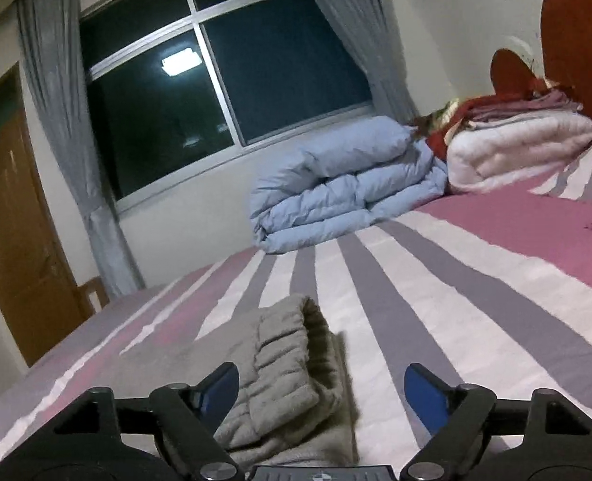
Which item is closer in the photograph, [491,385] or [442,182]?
[491,385]

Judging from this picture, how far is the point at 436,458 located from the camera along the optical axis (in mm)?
54

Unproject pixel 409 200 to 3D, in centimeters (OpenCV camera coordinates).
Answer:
(29.4, -10.8, 88.8)

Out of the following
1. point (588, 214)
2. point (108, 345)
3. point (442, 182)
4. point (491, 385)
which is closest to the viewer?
point (491, 385)

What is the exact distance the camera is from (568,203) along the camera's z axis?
496 millimetres

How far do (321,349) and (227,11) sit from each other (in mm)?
2157

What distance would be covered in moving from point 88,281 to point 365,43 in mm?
2046

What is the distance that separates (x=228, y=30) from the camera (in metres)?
1.79

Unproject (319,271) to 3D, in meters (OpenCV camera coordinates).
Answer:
(0.041, 0.055, 0.624)

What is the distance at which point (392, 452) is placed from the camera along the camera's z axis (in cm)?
18.1

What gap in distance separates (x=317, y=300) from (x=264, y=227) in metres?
0.49

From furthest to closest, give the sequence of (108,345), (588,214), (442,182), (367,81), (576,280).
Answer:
(367,81) → (442,182) → (108,345) → (588,214) → (576,280)

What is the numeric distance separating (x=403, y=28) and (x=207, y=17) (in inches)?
44.82

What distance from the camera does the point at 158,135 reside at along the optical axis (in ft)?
6.16

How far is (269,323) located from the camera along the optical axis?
0.27 metres

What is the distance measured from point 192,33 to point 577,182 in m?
2.05

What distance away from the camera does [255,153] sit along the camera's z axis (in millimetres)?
1836

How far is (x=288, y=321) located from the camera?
26.3 cm

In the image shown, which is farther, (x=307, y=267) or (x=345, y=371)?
(x=307, y=267)

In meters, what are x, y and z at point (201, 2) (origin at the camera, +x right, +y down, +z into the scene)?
(-0.596, -1.496, 1.771)

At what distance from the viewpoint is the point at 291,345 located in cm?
23.2

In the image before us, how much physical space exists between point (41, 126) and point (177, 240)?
125.0 cm

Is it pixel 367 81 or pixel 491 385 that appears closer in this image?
pixel 491 385
